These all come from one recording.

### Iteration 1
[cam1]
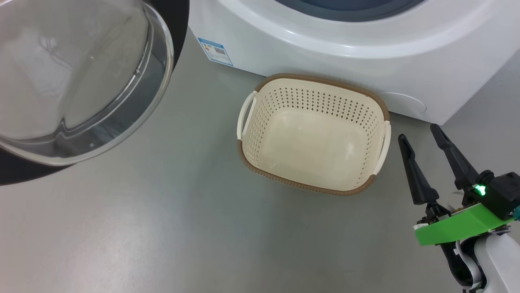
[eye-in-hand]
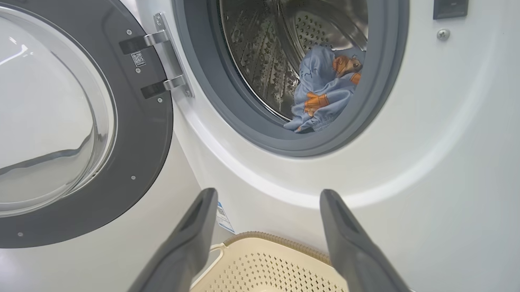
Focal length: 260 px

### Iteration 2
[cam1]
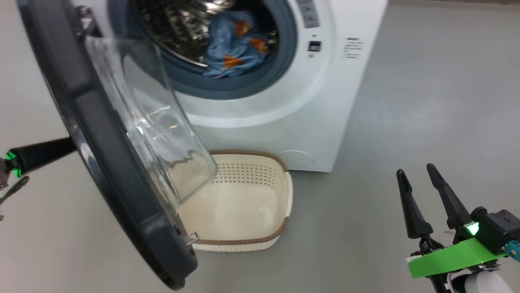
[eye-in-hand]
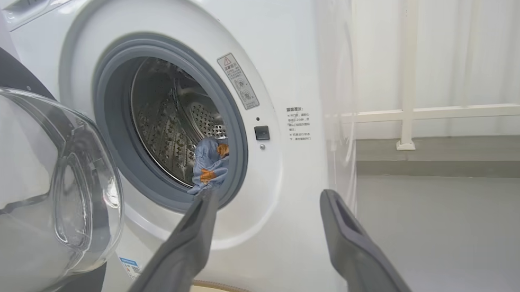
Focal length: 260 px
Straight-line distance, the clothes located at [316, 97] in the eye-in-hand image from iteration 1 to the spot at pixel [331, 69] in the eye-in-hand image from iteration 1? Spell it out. five centimetres
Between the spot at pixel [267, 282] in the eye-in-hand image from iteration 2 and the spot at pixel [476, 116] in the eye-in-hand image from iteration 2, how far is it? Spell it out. one hundred fifteen centimetres
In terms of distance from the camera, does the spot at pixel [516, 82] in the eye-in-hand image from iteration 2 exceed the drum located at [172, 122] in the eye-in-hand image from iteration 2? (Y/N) Y
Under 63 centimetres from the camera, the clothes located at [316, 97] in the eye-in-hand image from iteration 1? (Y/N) Y
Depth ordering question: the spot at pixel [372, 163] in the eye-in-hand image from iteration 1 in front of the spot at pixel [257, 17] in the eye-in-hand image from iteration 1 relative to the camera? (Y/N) Y
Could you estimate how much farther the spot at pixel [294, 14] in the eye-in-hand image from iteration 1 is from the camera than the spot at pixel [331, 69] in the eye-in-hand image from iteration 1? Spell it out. thirty centimetres
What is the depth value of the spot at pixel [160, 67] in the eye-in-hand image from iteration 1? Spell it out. forty-six centimetres
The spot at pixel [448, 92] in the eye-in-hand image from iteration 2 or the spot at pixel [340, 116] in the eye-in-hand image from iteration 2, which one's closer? the spot at pixel [340, 116] in the eye-in-hand image from iteration 2
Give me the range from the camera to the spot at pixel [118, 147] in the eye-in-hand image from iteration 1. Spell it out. forty-five centimetres
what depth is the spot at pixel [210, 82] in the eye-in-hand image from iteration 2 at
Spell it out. forty-one centimetres
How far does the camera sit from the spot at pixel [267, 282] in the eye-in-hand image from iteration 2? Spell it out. fifty centimetres
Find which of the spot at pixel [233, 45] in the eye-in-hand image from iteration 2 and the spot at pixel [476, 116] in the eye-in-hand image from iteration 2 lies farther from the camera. the spot at pixel [476, 116] in the eye-in-hand image from iteration 2
